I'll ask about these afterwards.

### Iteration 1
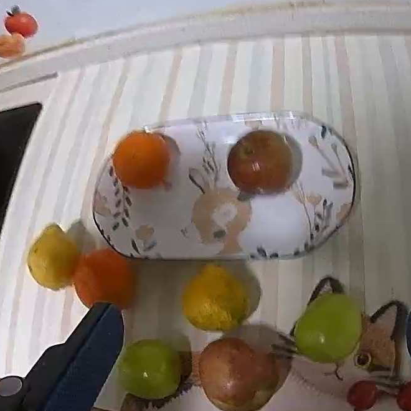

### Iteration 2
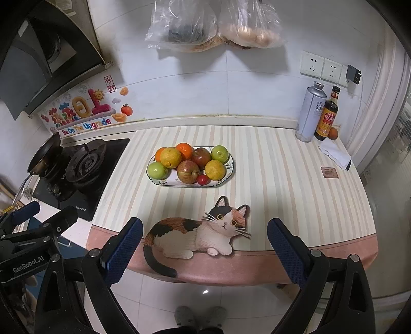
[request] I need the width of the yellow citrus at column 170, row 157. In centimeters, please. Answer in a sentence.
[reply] From the image, the width of the yellow citrus at column 170, row 157 is estimated at 6.1 cm.
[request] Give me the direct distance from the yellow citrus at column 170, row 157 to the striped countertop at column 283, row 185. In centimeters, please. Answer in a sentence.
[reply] The vector from the yellow citrus at column 170, row 157 to the striped countertop at column 283, row 185 has a length of 34.1 cm.
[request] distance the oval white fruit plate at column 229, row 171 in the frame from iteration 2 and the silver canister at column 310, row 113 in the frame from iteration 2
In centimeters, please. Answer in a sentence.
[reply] Going straight from the oval white fruit plate at column 229, row 171 in the frame from iteration 2 to the silver canister at column 310, row 113 in the frame from iteration 2 covers 36.4 cm.
